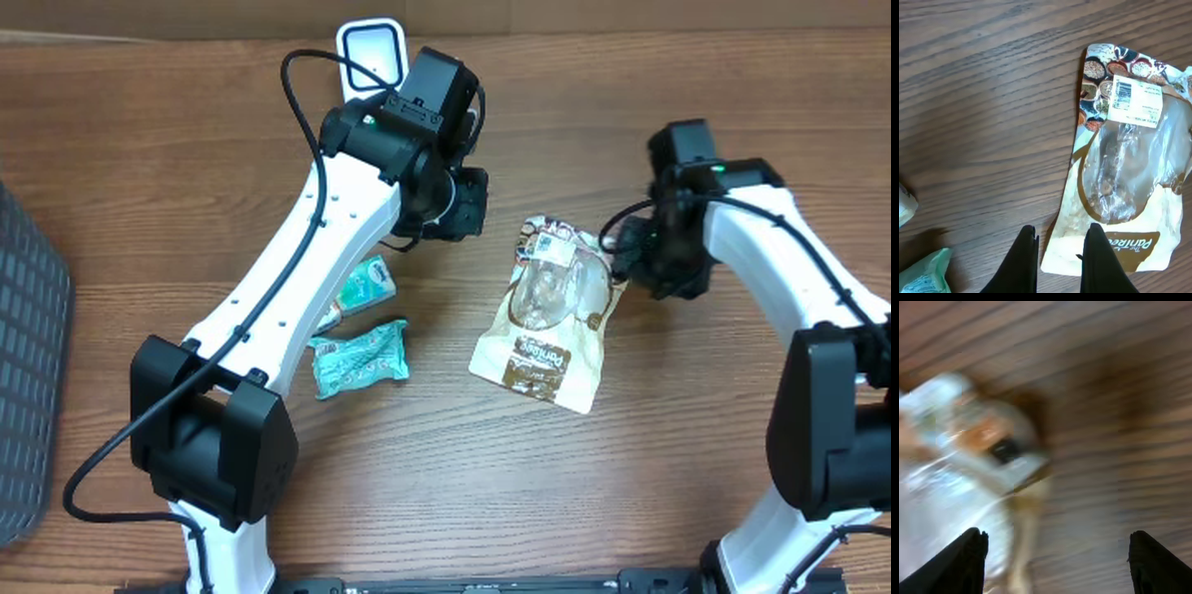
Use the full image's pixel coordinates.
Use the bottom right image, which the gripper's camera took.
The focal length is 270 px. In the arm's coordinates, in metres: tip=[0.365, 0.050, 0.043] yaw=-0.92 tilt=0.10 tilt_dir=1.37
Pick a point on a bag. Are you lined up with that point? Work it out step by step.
Bag: at (902, 448)
Where the gripper would land: (1070, 481)
Gap right in the image ≈ -0.086 m
Gap up in the image ≈ 0.019 m
Image right, in the arm's axes = (cos(yaw), sin(yaw)) = (cos(-0.92), sin(-0.92)) = (0.606, -0.796)
Image up, in the arm's axes = (-sin(yaw), cos(yaw)) = (0.796, 0.606)
Move = gap right · image right + gap up · image up = -0.086 · (0.606, -0.796) + 0.019 · (0.796, 0.606) = (-0.037, 0.080) m
Target = tip + move = (0.365, 0.050) + (-0.037, 0.080) = (0.328, 0.130) m
Length of the move = √((-0.037)² + 0.080²) = 0.088 m
Lined up (within 0.02 m)? 0.088 ≥ 0.02, so no
